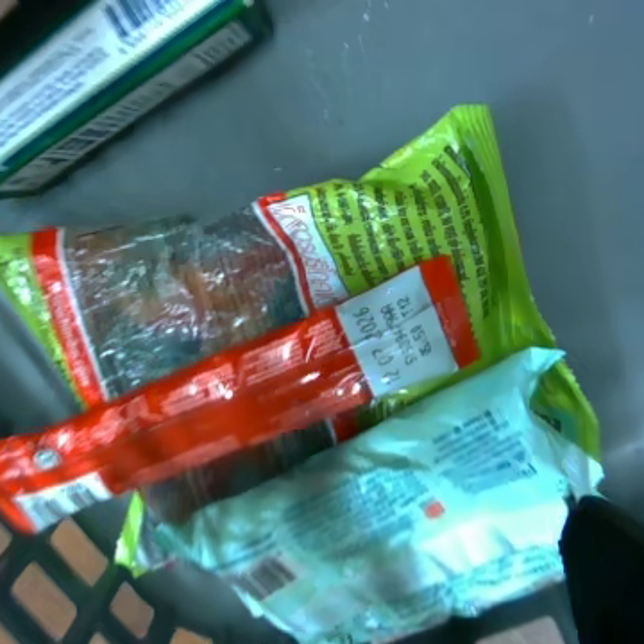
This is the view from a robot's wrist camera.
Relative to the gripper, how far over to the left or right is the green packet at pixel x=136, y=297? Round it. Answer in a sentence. For the fingers to line up with the green packet at pixel x=136, y=297, the hand should shift 4 centimetres to the left.
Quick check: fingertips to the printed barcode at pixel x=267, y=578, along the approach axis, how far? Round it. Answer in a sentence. Along where the gripper points, the separation between its tips and the printed barcode at pixel x=267, y=578 is 5 centimetres.
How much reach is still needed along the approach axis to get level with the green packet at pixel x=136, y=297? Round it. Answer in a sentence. The gripper's remaining advance to be level with the green packet at pixel x=136, y=297 is 8 centimetres.
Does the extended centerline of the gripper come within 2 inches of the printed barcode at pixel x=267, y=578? no
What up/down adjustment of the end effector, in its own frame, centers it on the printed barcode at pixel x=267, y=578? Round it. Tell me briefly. Move 7 centimetres down.
